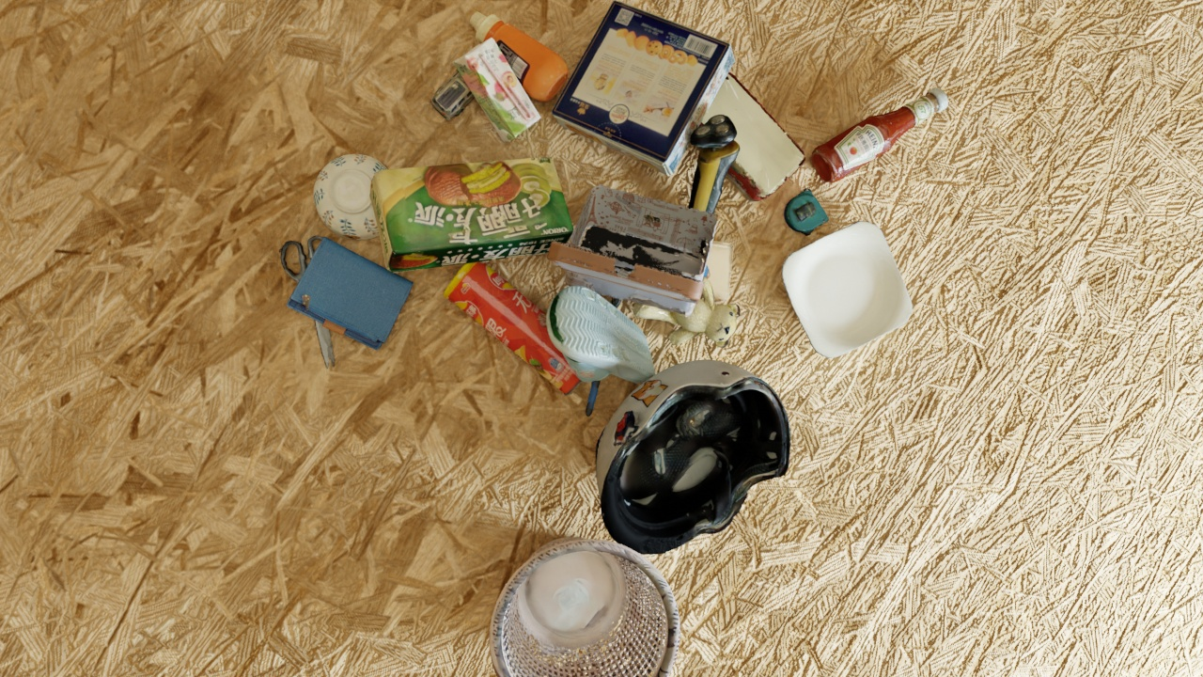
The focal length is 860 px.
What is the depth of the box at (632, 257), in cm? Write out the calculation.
Edge pixels: (550, 246), (704, 285)
True size ≈ 19.6 cm
Size in pixels = √((704 - 550)² + (285 - 246)²) = 159 px
Distance from the camera = focal length × true size / size in pixels = 860 × 19.6 / 159 = 106.0 cm
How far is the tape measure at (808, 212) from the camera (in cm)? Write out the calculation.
Edge pixels: (787, 225), (819, 202)
True size ≈ 5.6 cm
Size in pixels = √((819 - 787)² + (225 - 202)²) = 39 px
Distance from the camera = focal length × true size / size in pixels = 860 × 5.6 / 39 = 123.5 cm
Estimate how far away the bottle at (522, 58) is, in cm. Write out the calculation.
Edge pixels: (476, 11), (558, 93)
True size ≈ 15.5 cm
Size in pixels = √((558 - 476)² + (93 - 11)²) = 116 px
Distance from the camera = focal length × true size / size in pixels = 860 × 15.5 / 116 = 114.9 cm
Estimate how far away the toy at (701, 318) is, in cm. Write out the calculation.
Edge pixels: (634, 308), (740, 313)
True size ≈ 14.5 cm
Size in pixels = √((740 - 634)² + (313 - 308)²) = 106 px
Distance from the camera = focal length × true size / size in pixels = 860 × 14.5 / 106 = 117.6 cm
